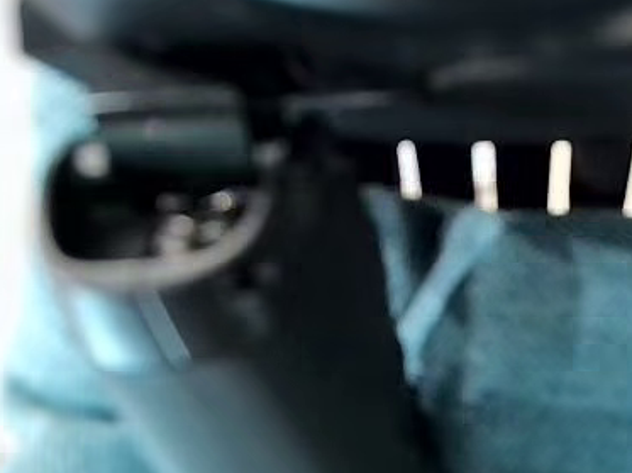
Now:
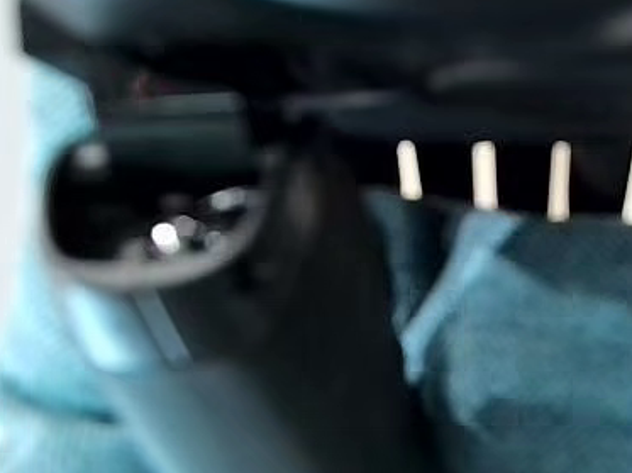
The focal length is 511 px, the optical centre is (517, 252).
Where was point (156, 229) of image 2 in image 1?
moved
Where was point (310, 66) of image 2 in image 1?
on the gripper
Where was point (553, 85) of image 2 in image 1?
on the gripper
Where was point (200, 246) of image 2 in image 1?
on the gripper
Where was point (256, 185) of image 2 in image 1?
on the gripper
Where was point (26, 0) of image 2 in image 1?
on the gripper
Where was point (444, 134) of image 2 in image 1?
on the gripper
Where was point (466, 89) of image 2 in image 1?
on the gripper
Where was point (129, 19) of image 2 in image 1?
on the gripper
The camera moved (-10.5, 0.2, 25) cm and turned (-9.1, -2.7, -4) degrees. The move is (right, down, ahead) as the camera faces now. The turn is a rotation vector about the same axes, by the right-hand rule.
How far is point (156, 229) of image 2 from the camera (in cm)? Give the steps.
Same point in image 1: it moved, so can't triangulate
Depth by eye ≈ 6.0 cm
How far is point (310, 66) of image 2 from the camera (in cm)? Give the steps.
Same point in image 1: it moves with the camera, so can't triangulate
Depth by eye ≈ 6.1 cm
